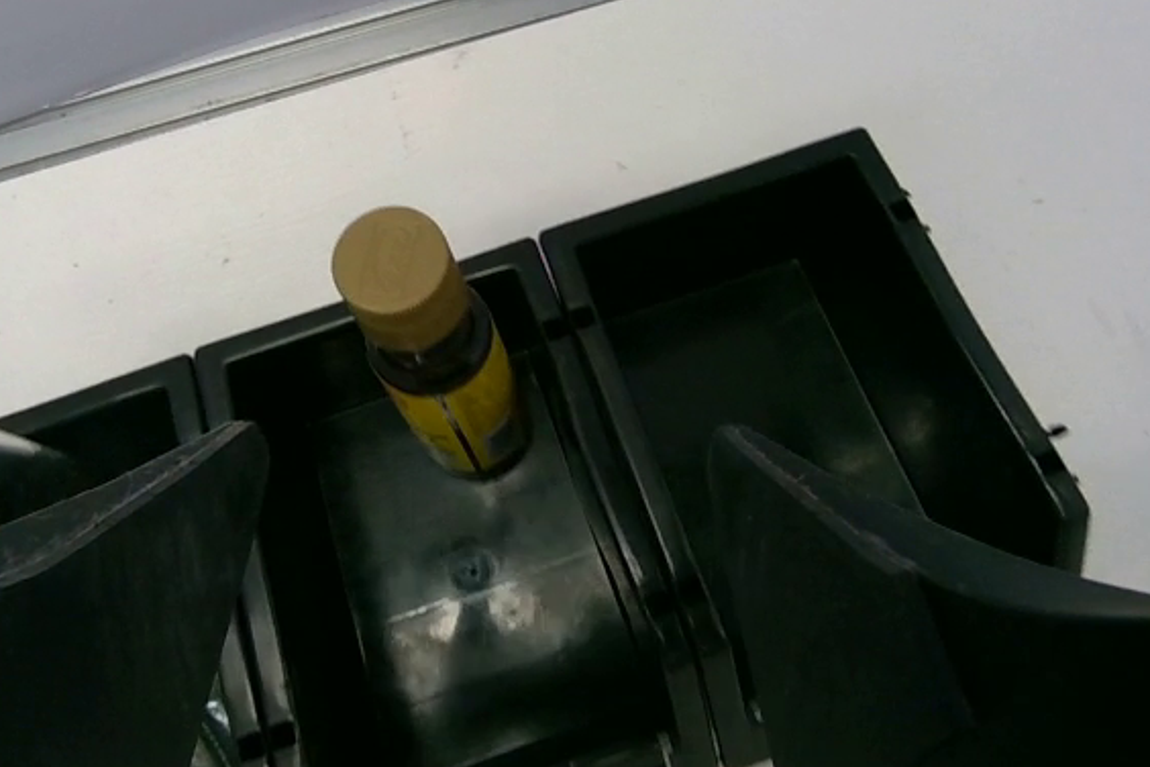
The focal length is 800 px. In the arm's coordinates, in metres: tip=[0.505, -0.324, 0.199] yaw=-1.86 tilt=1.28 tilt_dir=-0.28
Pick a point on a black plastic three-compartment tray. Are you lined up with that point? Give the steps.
Black plastic three-compartment tray: at (512, 647)
Going straight down, the gripper lands at: (522, 563)
Gap right in the image ≈ -0.004 m
Gap up in the image ≈ -0.031 m
Image right, in the arm's axes = (cos(yaw), sin(yaw)) = (cos(-1.86), sin(-1.86)) = (-0.285, -0.958)
Image up, in the arm's axes = (-sin(yaw), cos(yaw)) = (0.958, -0.285)
Move = gap right × image right + gap up × image up = -0.004 × (-0.285, -0.958) + (-0.031) × (0.958, -0.285) = (-0.029, 0.013) m
Target = tip + move = (0.505, -0.324) + (-0.029, 0.013) = (0.476, -0.311) m
Length of the move = √((-0.029)² + 0.013²) = 0.032 m
Lined up (within 0.02 m)? 0.032 ≥ 0.02, so no
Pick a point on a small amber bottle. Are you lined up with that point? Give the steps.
Small amber bottle: at (439, 362)
Going straight down, the gripper lands at: (522, 563)
Gap right in the image ≈ -0.018 m
Gap up in the image ≈ 0.036 m
Image right, in the arm's axes = (cos(yaw), sin(yaw)) = (cos(-1.86), sin(-1.86)) = (-0.285, -0.958)
Image up, in the arm's axes = (-sin(yaw), cos(yaw)) = (0.958, -0.285)
Move = gap right × image right + gap up × image up = -0.018 × (-0.285, -0.958) + 0.036 × (0.958, -0.285) = (0.040, 0.007) m
Target = tip + move = (0.505, -0.324) + (0.040, 0.007) = (0.545, -0.317) m
Length of the move = √(0.040² + 0.007²) = 0.041 m
Lined up (within 0.02 m)? 0.041 ≥ 0.02, so no
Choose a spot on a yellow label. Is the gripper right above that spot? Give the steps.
Yellow label: at (472, 429)
Going straight down, the gripper lands at: (522, 563)
Gap right in the image ≈ -0.014 m
Gap up in the image ≈ 0.032 m
Image right, in the arm's axes = (cos(yaw), sin(yaw)) = (cos(-1.86), sin(-1.86)) = (-0.285, -0.958)
Image up, in the arm's axes = (-sin(yaw), cos(yaw)) = (0.958, -0.285)
Move = gap right × image right + gap up × image up = -0.014 × (-0.285, -0.958) + 0.032 × (0.958, -0.285) = (0.035, 0.004) m
Target = tip + move = (0.505, -0.324) + (0.035, 0.004) = (0.540, -0.320) m
Length of the move = √(0.035² + 0.004²) = 0.035 m
Lined up (within 0.02 m)? 0.035 ≥ 0.02, so no
